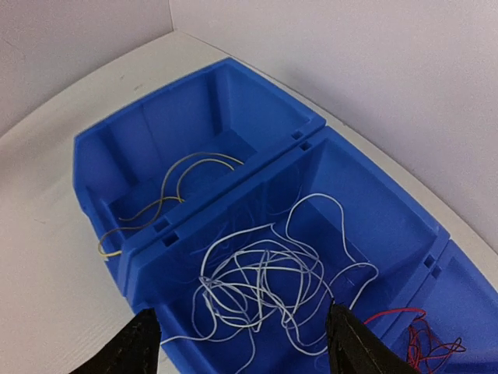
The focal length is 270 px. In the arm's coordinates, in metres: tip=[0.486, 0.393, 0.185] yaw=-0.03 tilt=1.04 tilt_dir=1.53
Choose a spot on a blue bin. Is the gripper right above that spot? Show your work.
Blue bin: pixel (223, 109)
Where the gripper would land: (241, 336)
Gap right in the picture ~ -0.020 m
Gap up in the picture ~ 0.271 m
Picture right, in the arm's axes = (cos(yaw), sin(yaw)) = (cos(-0.03), sin(-0.03)) = (1.000, -0.030)
Picture up, in the arm's axes = (-sin(yaw), cos(yaw)) = (0.030, 1.000)
Move = gap right * picture right + gap up * picture up = -0.020 * (1.000, -0.030) + 0.271 * (0.030, 1.000) = (-0.012, 0.272) m
Goal = tip + move = (0.486, 0.393) + (-0.012, 0.272) = (0.474, 0.665) m
Length of the move = sqrt((-0.012)**2 + 0.272**2) = 0.272 m
Lined up (within 0.02 m)? 0.272 >= 0.02, so no
